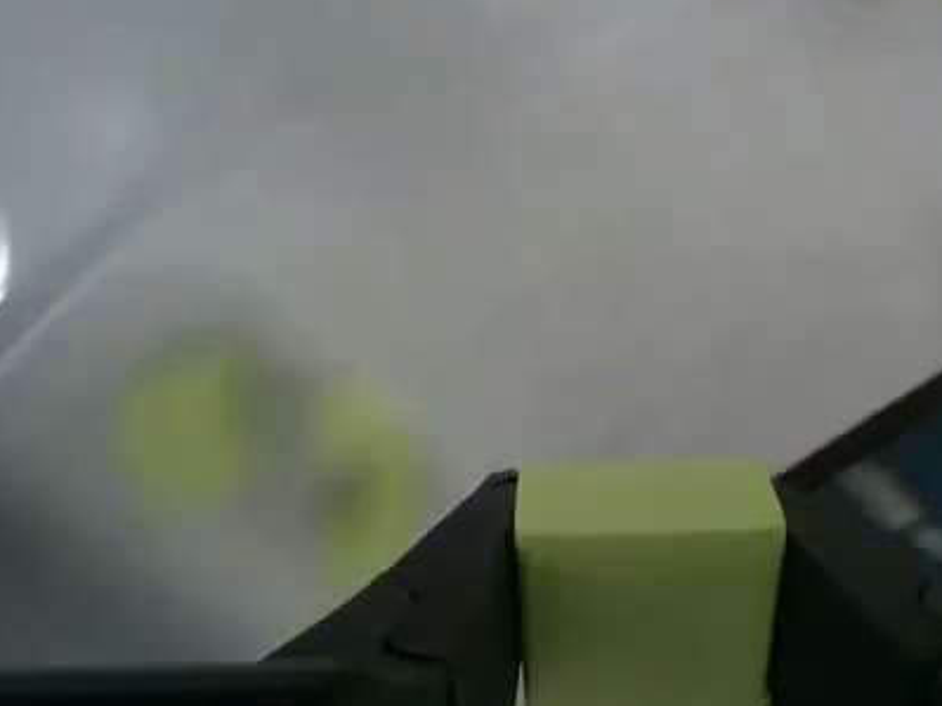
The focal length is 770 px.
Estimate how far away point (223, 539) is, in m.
0.27
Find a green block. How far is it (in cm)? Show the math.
Position in the image: (650, 537)
Edge pixels: (522, 626), (770, 626)
Apparent size = 770 - 522 = 248 px
Real size ≈ 2.8 cm
Distance from the camera = focal length · real size / apparent size = 770 · 2.8 / 248 = 8.7 cm
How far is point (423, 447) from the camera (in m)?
0.27
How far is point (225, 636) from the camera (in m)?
0.27
